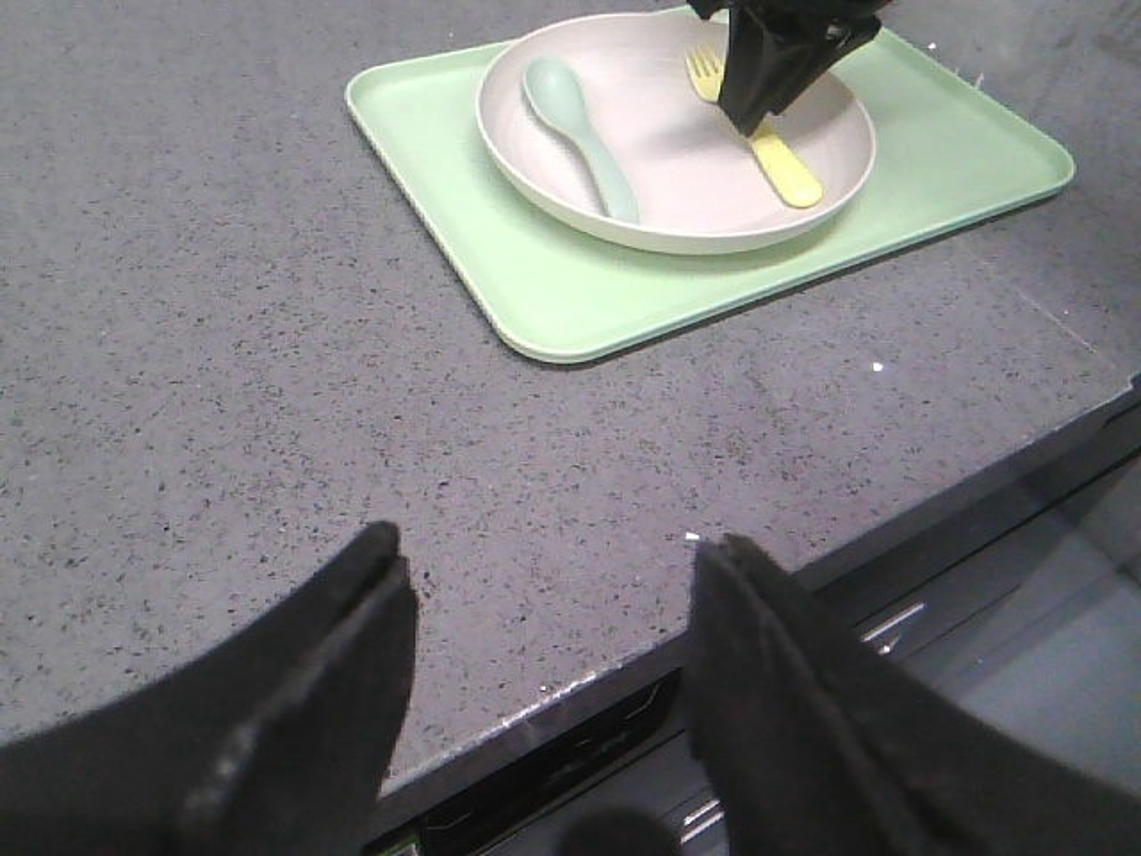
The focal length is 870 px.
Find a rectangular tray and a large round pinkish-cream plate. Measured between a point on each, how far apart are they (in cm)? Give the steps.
Rectangular tray: at (564, 295), depth: about 42.6 cm
Large round pinkish-cream plate: at (706, 200), depth: about 47.9 cm
Difference in the image plane: about 9.6 cm
Depth difference = 47.9 - 42.6 = 5.3 cm
Total distance = sqrt(difference in the image plane^2 + depth difference^2) = sqrt(9.6^2 + 5.3^2) = 11.0 cm
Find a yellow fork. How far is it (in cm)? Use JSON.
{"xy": [794, 182], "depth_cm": 49.1}
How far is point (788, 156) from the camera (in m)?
0.50
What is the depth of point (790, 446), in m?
0.38
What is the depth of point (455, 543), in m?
0.33
